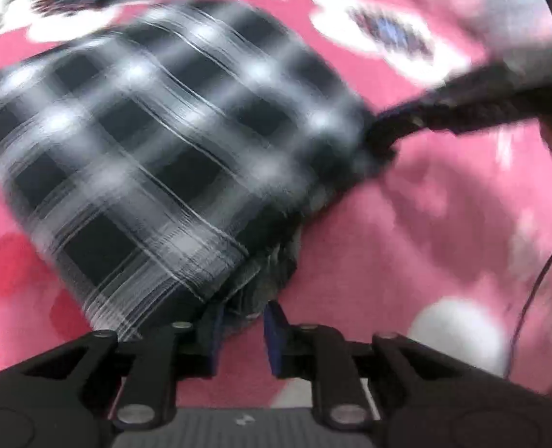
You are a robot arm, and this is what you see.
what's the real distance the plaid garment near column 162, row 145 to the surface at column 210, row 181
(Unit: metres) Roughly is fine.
0.04 metres

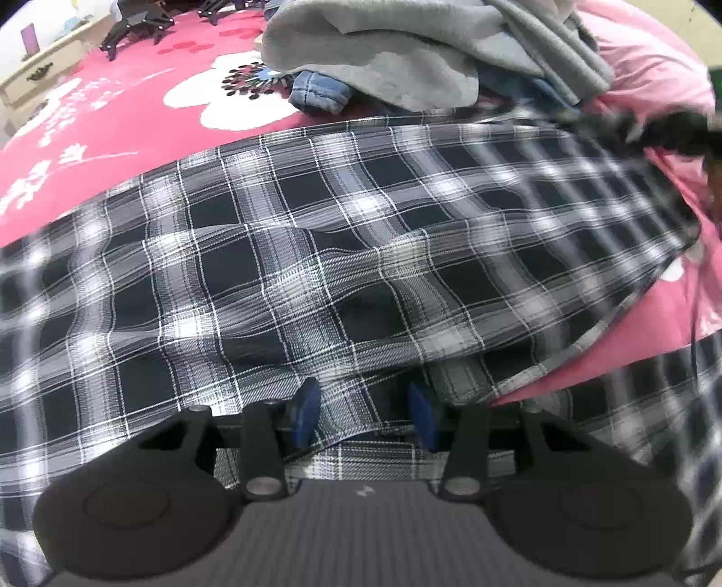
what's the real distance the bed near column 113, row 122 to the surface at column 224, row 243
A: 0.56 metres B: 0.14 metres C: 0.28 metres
C: 0.28 metres

